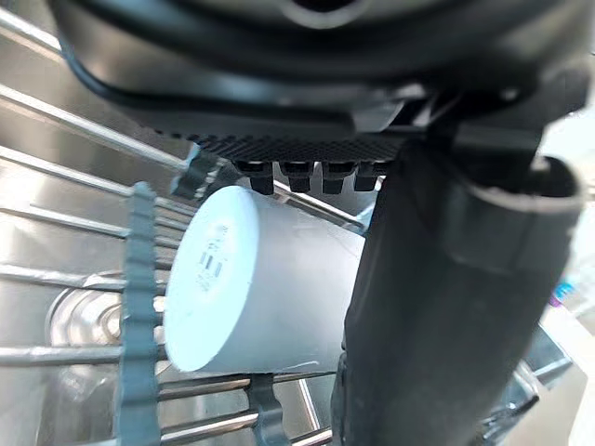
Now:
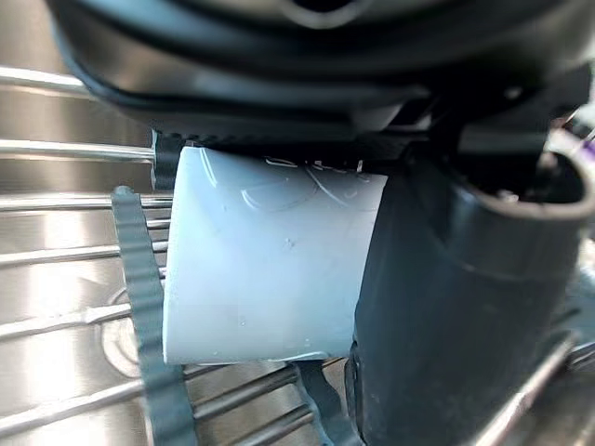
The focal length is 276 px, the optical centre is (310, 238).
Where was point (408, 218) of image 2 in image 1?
on the gripper
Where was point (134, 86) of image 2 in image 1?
on the gripper
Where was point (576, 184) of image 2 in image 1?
on the gripper
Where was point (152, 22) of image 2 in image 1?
on the gripper
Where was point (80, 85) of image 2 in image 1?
hidden
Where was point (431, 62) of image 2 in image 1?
on the gripper
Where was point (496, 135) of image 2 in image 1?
on the gripper
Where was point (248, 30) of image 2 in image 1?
on the gripper
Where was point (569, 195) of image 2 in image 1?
on the gripper
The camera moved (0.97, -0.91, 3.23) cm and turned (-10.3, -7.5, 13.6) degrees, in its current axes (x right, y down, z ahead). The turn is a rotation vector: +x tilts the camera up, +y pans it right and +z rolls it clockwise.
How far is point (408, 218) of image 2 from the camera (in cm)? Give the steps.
In image 1: it moves with the camera, so can't triangulate
Depth ≈ 5.3 cm
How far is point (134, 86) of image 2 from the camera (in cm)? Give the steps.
In image 1: it moves with the camera, so can't triangulate
Depth ≈ 4.9 cm
